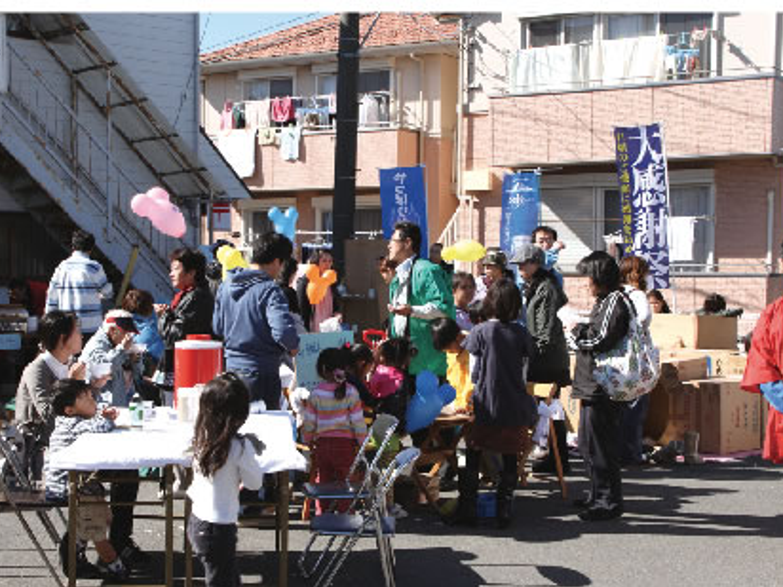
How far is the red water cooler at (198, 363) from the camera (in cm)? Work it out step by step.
Endpoints: (194, 335), (194, 387)
Physical size ≈ 29.1 cm
Size in pixels = 387 - 335 = 52 px
Focal length ≈ 1040 px
Depth = focal length * physical size / size in pixels = 1040 * 29.1 / 52 = 582.0 cm
